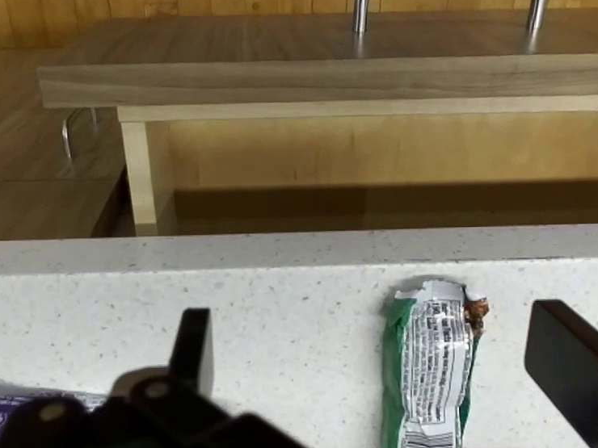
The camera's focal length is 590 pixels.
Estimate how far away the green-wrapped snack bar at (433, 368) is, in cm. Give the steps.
Physical span ≈ 4.2 cm
Opposite edges: (382, 362), (471, 374)
Span in pixels = √((471 - 382)² + (374 - 362)²) = 90 px
Depth = focal length × physical span / span in pixels = 590 × 4.2 / 90 = 27.5 cm
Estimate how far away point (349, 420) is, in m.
0.33
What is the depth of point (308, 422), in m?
0.33
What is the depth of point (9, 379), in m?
0.31
